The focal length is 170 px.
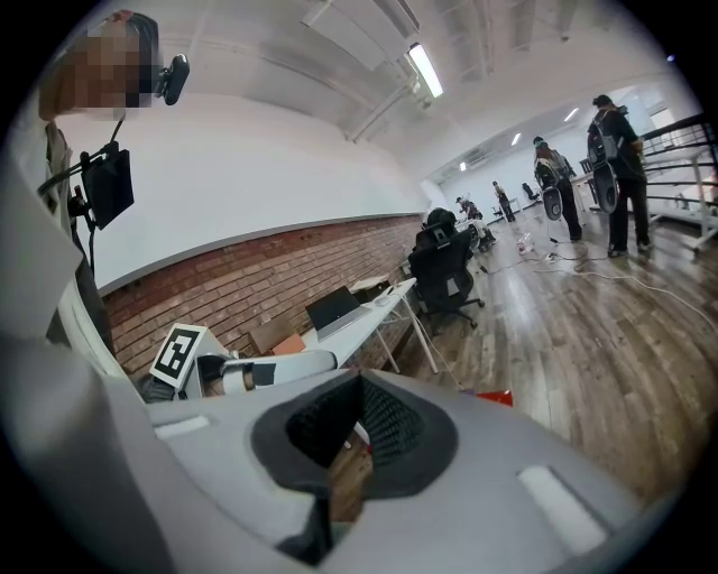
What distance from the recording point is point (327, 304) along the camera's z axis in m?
1.027

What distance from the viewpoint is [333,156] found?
5.635 feet

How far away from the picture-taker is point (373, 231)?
2001mm

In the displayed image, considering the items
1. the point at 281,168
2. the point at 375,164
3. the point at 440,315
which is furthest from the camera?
the point at 375,164

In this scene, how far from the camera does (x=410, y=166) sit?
3.264m

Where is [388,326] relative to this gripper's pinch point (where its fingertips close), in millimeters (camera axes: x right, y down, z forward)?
(302, 364, 1577)

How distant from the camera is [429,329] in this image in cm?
180.6

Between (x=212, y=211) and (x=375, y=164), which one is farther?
(x=375, y=164)

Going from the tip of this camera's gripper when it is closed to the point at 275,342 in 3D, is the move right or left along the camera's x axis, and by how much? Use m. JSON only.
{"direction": "left", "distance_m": 0.390}

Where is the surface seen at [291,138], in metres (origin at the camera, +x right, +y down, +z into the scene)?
(-0.692, -1.491, 1.316)

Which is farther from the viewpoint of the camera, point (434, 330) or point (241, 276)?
point (434, 330)

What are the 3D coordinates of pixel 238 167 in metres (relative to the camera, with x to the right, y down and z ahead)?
(-0.847, -0.828, 0.886)

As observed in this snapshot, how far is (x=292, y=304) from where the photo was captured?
1.074 meters

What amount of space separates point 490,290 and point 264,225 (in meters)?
2.403

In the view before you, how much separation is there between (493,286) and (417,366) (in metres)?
1.482

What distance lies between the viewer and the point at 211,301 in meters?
0.745

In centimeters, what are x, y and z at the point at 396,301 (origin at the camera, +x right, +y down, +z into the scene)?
(17.3, 7.1, 78.0)

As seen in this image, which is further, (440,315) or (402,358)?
(440,315)

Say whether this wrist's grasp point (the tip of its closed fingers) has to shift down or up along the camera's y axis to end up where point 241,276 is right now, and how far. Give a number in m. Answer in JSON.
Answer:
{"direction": "up", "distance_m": 0.111}

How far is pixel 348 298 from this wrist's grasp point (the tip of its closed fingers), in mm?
933

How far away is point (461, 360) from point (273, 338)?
1.292 meters

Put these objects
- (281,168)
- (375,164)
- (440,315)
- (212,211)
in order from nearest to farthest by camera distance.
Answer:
(212,211) < (281,168) < (440,315) < (375,164)

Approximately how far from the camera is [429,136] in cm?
266.4

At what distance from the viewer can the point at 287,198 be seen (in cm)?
112.5

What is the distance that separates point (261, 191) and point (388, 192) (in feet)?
6.482

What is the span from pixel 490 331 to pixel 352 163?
247.8 cm

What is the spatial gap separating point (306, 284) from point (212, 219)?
73.0 centimetres
